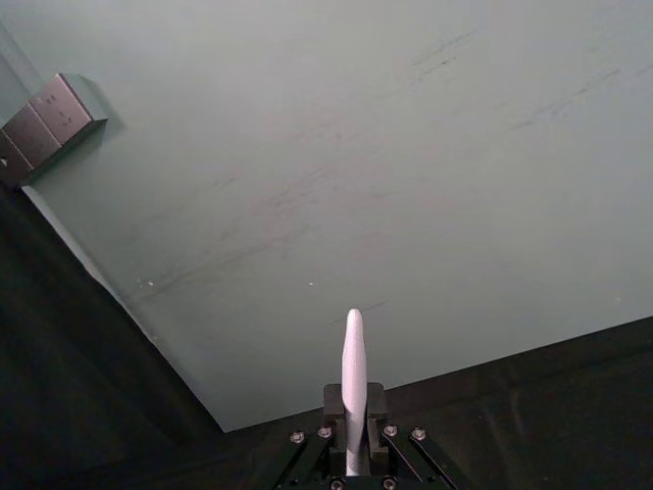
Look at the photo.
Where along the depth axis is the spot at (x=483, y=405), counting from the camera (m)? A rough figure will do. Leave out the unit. 0.35
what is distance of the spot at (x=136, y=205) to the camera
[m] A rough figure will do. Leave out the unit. 0.77
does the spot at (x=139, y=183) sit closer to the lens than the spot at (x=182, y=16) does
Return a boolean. False
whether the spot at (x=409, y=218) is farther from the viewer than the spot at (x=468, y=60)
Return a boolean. True
